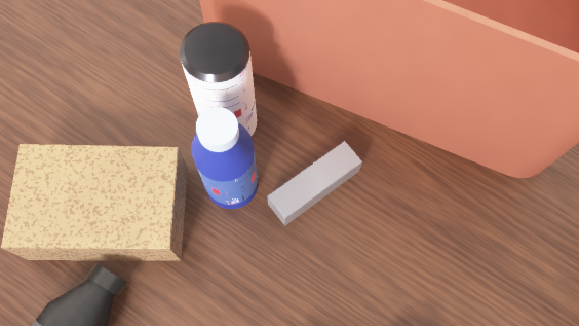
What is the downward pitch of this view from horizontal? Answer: about 69°
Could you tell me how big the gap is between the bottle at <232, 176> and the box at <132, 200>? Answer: about 0.7 inches
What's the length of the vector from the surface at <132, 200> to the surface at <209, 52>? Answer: about 5.5 inches
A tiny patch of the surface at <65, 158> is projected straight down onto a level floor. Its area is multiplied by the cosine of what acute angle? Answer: about 0°
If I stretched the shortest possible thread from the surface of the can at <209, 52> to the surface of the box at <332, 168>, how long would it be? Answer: about 2.5 inches
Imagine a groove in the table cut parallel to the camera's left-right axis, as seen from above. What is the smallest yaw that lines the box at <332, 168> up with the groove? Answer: about 37°
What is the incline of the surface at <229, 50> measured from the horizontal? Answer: about 0°
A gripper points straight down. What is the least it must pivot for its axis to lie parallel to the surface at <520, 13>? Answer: about 90°
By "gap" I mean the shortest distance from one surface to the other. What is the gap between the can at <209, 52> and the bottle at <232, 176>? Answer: about 0.5 inches
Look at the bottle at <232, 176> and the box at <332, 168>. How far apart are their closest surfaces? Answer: about 0.6 inches
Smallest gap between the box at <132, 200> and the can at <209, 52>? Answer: about 1.3 inches
